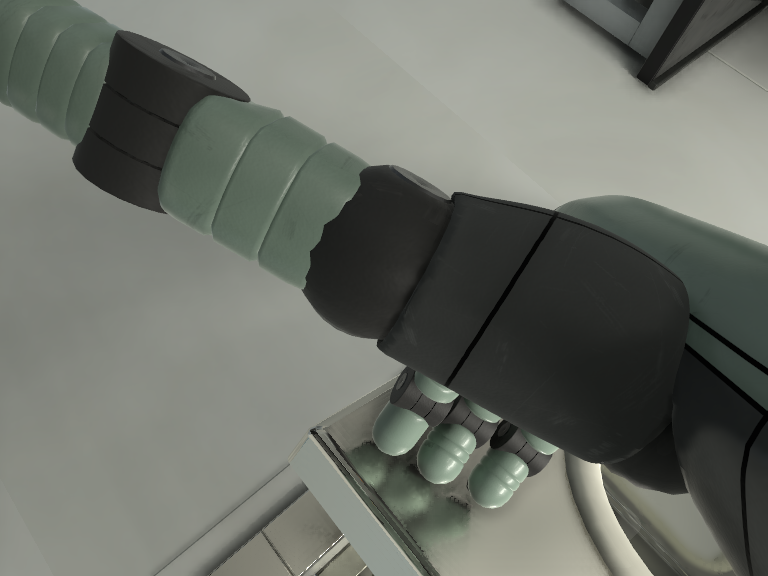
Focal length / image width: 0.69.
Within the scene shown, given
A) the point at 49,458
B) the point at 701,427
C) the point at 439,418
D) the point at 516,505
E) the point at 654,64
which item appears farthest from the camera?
the point at 654,64

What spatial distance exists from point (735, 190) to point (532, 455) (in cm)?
71.1

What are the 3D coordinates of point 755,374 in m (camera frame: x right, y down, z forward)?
(0.047, 0.011, 0.067)

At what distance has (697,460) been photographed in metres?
0.072

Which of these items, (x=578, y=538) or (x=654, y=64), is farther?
(x=654, y=64)

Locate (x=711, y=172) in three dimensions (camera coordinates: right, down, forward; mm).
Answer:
(458, -161, 749)

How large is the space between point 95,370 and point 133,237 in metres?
0.161

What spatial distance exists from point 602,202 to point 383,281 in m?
0.078

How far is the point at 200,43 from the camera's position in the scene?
77.9cm

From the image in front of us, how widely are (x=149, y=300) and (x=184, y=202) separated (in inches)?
21.76

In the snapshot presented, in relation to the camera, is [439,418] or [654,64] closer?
[439,418]

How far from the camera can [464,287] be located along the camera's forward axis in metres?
0.076

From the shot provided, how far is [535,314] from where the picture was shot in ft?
0.250

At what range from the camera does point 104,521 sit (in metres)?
0.482

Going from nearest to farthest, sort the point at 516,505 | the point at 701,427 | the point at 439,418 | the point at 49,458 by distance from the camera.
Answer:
1. the point at 701,427
2. the point at 439,418
3. the point at 516,505
4. the point at 49,458

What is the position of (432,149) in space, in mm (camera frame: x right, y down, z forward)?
(65, -187, 723)

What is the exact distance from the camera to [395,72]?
786mm

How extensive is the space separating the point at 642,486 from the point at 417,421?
0.113 m

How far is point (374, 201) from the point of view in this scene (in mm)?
78

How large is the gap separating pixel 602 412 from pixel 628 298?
17 millimetres

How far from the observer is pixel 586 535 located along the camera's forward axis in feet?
0.780

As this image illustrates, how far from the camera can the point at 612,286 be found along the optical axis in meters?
0.078

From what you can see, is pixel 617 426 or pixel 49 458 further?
pixel 49 458
